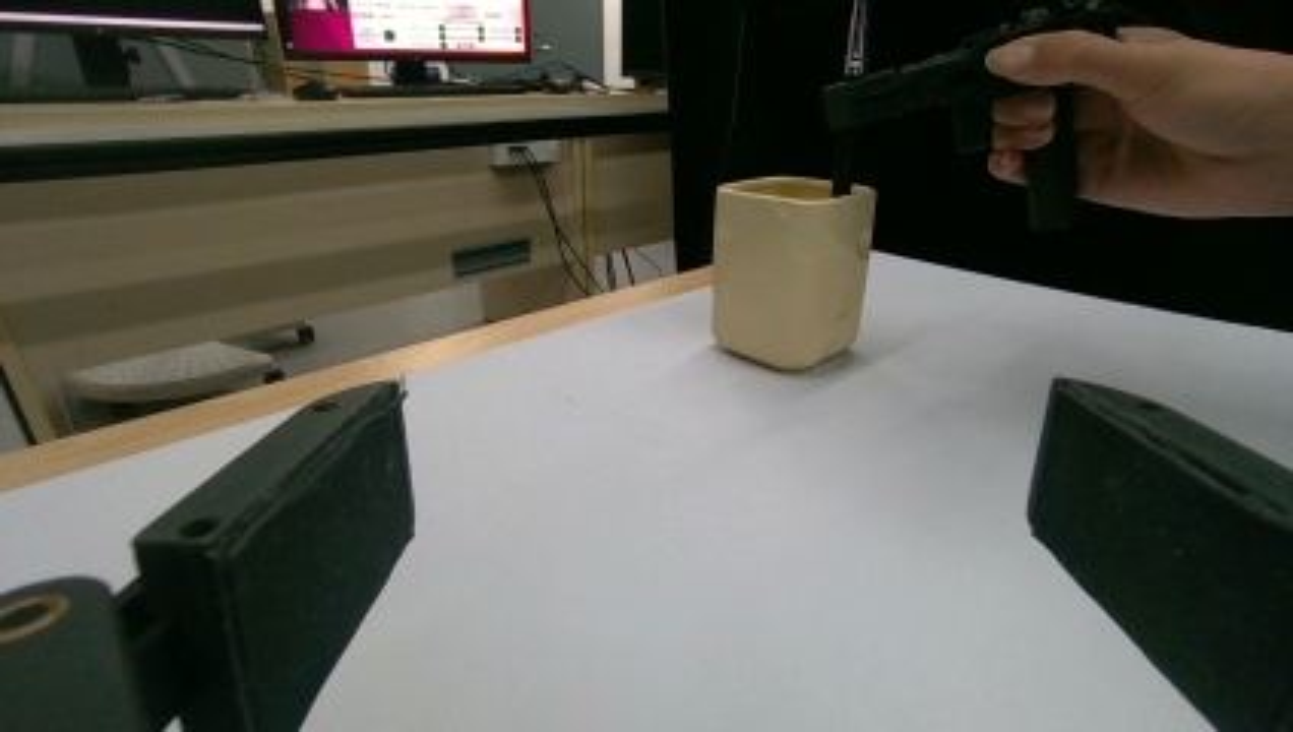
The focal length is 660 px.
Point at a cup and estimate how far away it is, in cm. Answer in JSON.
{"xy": [791, 233], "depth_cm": 38.2}
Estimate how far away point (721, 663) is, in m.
0.217
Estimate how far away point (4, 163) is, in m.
0.805
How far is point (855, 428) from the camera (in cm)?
36.0
